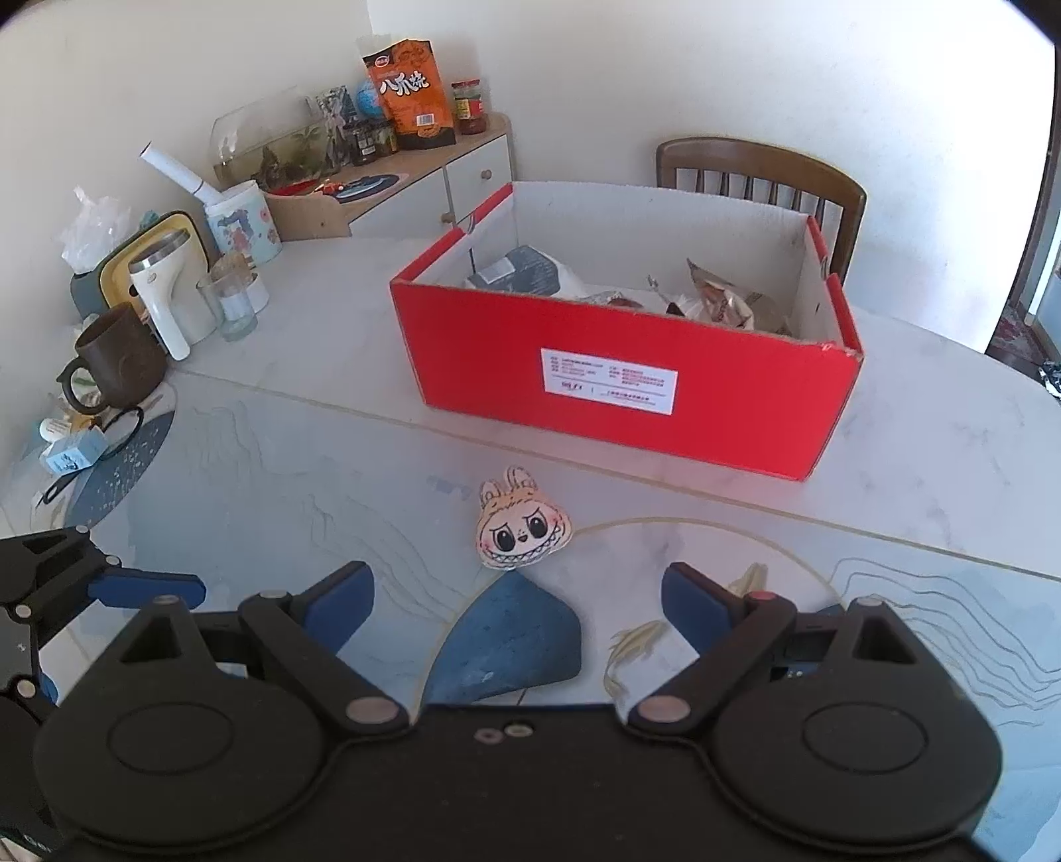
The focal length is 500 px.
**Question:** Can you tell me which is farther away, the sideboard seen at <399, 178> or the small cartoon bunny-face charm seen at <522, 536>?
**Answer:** The sideboard.

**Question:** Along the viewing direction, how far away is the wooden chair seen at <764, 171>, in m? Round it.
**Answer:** About 0.79 m.

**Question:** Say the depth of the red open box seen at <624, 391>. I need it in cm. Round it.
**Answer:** About 28 cm.

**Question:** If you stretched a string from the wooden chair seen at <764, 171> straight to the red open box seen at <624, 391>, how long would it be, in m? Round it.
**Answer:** About 0.86 m.

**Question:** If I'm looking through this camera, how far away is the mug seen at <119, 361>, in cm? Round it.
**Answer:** About 40 cm.

